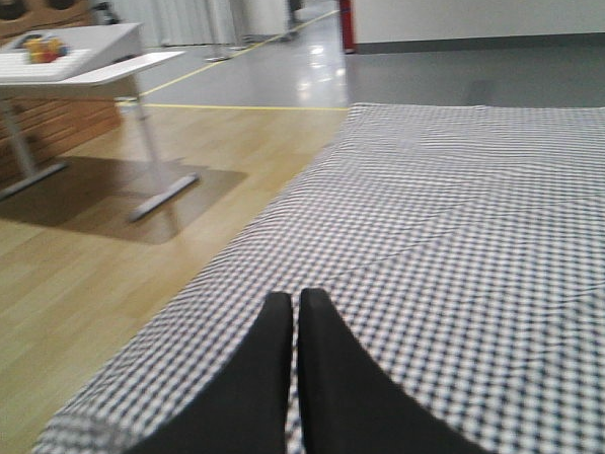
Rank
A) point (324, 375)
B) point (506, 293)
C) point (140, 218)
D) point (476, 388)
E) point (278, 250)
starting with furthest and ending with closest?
1. point (140, 218)
2. point (278, 250)
3. point (506, 293)
4. point (476, 388)
5. point (324, 375)

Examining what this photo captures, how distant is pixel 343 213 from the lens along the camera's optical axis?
112.4cm

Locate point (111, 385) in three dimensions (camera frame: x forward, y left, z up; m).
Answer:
(0.781, 0.291, -0.242)

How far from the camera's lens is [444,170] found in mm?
1258

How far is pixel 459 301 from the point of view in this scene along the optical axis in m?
0.82

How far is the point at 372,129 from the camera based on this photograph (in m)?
1.60

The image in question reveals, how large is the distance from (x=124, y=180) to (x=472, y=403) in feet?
8.28

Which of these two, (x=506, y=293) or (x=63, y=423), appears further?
(x=506, y=293)

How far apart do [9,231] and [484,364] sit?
7.846 ft

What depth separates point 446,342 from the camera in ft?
2.44

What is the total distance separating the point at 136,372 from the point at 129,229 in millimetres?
1596

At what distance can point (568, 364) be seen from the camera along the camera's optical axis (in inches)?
27.07

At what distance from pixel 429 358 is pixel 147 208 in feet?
6.36

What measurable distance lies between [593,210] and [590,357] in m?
0.43

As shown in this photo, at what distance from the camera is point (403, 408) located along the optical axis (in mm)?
73

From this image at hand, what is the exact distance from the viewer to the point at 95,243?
220.7 centimetres

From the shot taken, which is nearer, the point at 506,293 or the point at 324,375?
the point at 324,375

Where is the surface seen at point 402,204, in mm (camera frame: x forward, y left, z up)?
(1130, -226, 51)

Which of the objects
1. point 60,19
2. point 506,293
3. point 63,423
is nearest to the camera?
point 63,423

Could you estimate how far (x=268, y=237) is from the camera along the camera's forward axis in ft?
3.55

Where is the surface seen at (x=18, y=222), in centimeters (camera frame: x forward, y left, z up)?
(250.1, 141.6, 2.4)

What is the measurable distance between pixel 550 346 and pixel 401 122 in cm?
104.1

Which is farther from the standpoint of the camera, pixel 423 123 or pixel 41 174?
pixel 41 174
